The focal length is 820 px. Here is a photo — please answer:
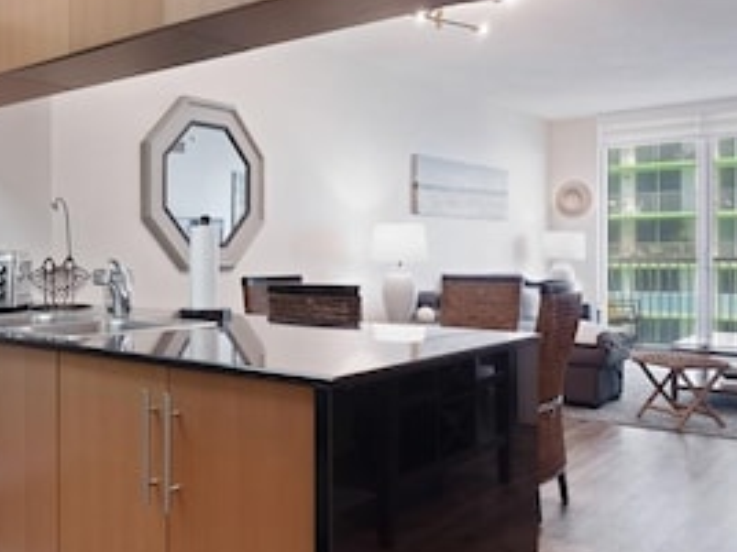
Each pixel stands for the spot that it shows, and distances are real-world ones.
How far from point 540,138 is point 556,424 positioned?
6231 mm

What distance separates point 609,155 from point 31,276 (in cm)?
727

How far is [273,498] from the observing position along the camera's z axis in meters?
1.55

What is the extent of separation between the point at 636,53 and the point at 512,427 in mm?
5068

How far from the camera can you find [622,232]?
30.9 feet

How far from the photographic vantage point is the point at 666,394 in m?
6.45

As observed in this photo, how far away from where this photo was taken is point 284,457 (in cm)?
153

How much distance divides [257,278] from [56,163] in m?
1.60

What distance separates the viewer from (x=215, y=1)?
7.19ft

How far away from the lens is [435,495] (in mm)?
1792

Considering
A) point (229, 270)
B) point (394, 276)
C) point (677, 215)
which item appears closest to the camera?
point (229, 270)

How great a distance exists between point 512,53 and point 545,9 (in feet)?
3.55

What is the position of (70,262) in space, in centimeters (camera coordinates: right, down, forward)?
(-133, -6, 347)

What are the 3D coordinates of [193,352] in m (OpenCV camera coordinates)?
(-0.40, 0.17, 1.79)

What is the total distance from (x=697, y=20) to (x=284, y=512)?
16.8 feet

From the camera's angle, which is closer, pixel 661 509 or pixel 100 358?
pixel 100 358

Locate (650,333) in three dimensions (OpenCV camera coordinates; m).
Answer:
(2.94, 0.62, 9.36)

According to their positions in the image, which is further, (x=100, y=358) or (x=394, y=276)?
(x=394, y=276)

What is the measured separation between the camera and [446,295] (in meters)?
3.87

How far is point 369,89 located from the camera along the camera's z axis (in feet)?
21.1

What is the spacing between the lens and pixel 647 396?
646 cm

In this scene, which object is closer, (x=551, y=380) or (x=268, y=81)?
(x=551, y=380)

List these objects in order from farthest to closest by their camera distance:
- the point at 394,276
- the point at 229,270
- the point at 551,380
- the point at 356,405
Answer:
the point at 394,276 > the point at 229,270 > the point at 551,380 > the point at 356,405
